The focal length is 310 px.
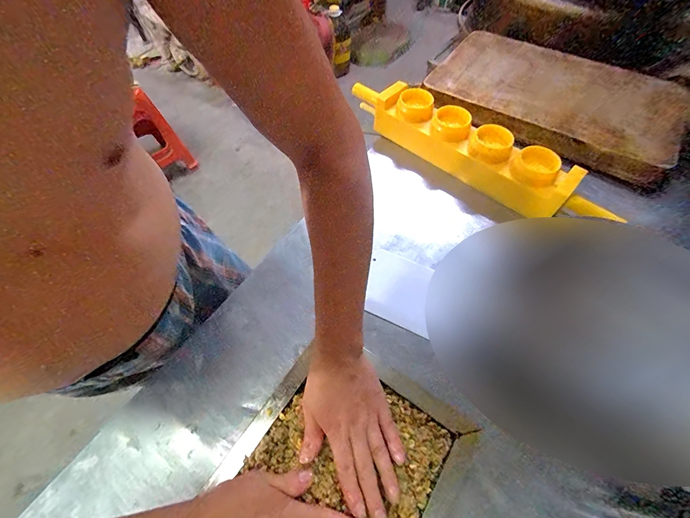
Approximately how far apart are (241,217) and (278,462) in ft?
5.71

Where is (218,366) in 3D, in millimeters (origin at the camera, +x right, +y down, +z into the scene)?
(-197, 167, 478)

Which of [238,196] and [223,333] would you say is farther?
[238,196]

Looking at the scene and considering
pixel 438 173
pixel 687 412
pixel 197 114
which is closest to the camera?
pixel 687 412

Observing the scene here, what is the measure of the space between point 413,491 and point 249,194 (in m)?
1.85

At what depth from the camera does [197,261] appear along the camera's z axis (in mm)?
522

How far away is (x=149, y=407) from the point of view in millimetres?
458

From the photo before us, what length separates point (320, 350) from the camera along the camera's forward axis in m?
0.39

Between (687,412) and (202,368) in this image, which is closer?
(687,412)

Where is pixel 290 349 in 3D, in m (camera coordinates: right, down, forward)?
(-0.087, 0.144, 0.491)

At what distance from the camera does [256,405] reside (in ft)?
1.47

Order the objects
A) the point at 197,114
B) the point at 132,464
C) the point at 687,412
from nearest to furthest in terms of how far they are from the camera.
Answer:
1. the point at 687,412
2. the point at 132,464
3. the point at 197,114

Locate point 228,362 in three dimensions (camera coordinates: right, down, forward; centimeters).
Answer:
(-18.2, 16.1, 48.0)

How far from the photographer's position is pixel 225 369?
0.47m

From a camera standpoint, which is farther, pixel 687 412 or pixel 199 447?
pixel 199 447

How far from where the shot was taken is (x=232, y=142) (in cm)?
192.1

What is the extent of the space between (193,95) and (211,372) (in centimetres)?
194.2

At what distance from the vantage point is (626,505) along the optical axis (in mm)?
360

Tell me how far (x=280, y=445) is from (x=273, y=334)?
0.17 m

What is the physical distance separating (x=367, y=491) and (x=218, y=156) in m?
1.98

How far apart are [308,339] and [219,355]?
0.14 meters

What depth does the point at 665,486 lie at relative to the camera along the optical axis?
33.7 centimetres

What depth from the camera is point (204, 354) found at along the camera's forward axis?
0.49 meters
